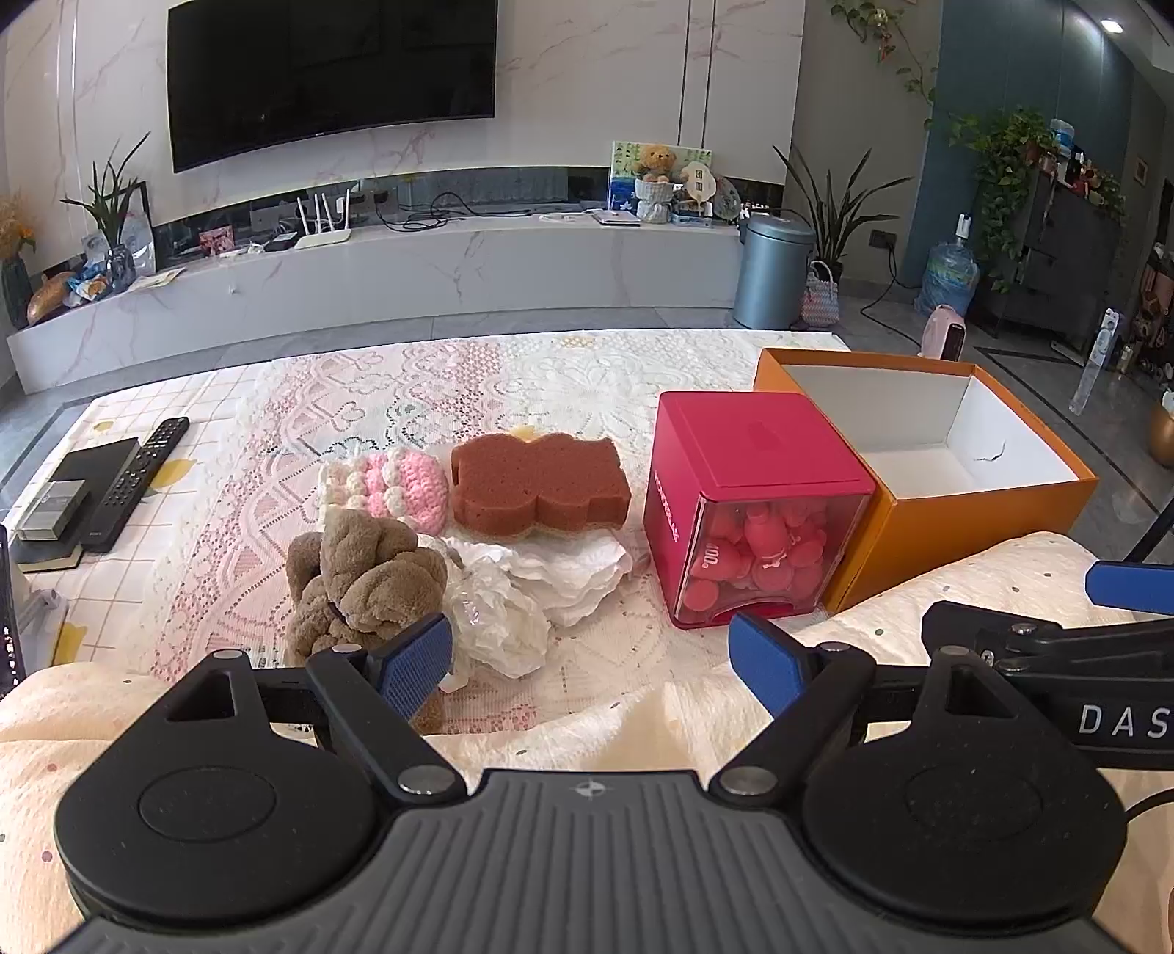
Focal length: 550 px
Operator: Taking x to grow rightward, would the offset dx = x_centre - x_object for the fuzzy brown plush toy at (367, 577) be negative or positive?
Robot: Positive.
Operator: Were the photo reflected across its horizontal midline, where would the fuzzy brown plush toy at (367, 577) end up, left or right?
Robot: Left.
